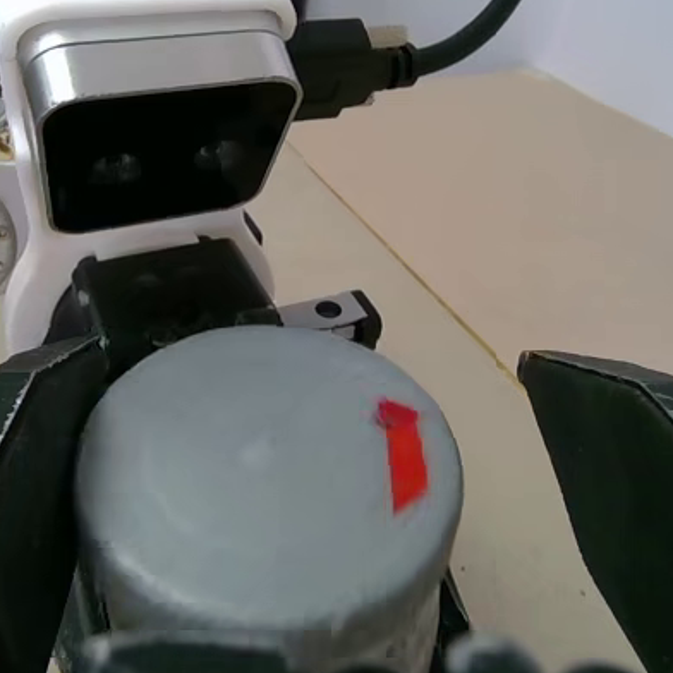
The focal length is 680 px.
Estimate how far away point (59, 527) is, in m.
0.07
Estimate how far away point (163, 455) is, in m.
0.08
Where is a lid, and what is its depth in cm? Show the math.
Position in the image: (266, 481)
Edges: (77, 459), (453, 534)
Size in the image = √((453 − 77)² + (534 − 459)²) = 383 px
Physical size ≈ 4.4 cm
Depth = focal length × physical size ÷ size in the image = 680 × 4.4 ÷ 383 = 7.8 cm
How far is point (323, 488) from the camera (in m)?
0.08
